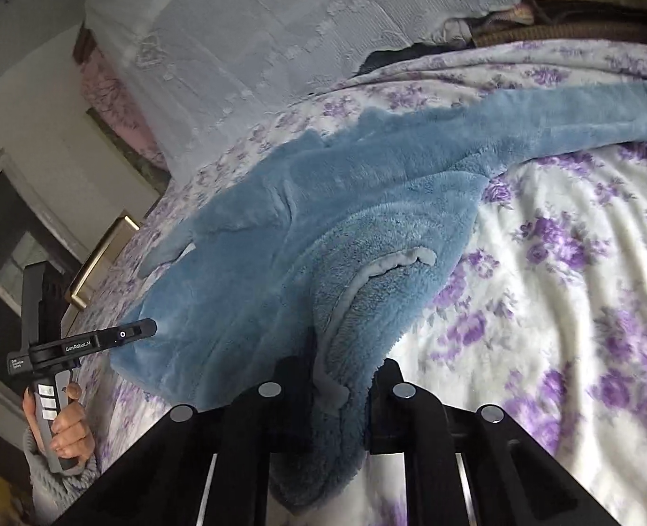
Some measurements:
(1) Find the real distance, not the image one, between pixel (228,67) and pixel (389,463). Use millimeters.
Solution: 975 mm
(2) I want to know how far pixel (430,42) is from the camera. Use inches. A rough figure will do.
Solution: 19 in
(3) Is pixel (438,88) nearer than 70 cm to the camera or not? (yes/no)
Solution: Yes
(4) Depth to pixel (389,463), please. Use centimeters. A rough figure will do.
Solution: 11 cm
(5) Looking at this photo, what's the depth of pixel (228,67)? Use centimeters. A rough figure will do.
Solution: 71 cm
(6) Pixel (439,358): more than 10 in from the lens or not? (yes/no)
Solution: No
